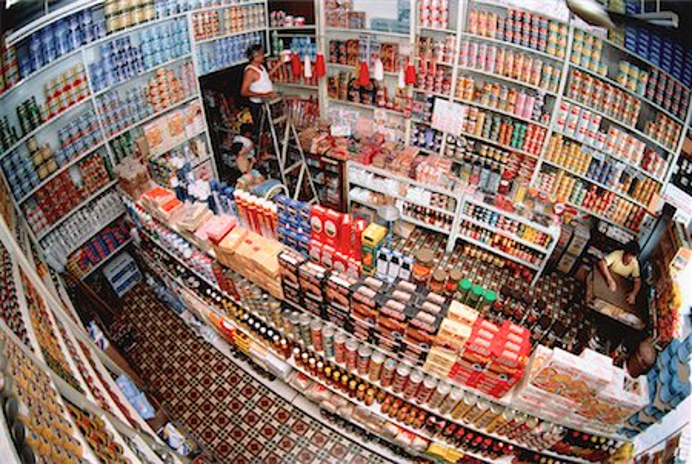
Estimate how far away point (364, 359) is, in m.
3.79
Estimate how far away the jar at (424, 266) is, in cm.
369.1
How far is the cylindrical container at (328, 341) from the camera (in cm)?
394.1
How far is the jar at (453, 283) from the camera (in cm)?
382.0
